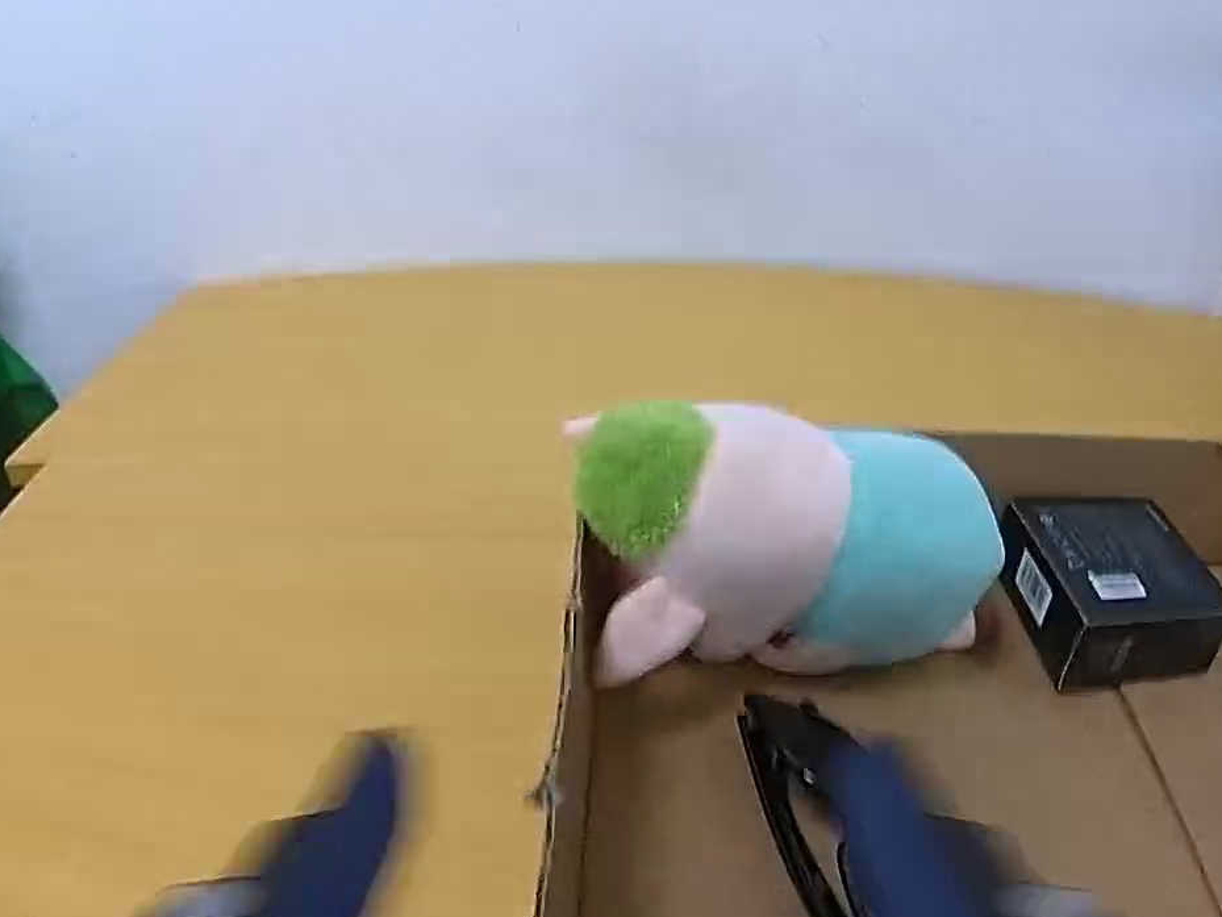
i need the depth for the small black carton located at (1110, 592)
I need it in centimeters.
The depth of the small black carton located at (1110, 592) is 32 cm.
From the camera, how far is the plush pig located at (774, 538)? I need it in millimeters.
From where the picture was taken, the plush pig located at (774, 538) is about 287 mm away.
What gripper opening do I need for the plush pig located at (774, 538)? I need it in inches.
To grasp the plush pig located at (774, 538), the gripper must open about 4 in.
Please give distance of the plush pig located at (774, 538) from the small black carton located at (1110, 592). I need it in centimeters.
The segment joining the plush pig located at (774, 538) and the small black carton located at (1110, 592) has a length of 17 cm.
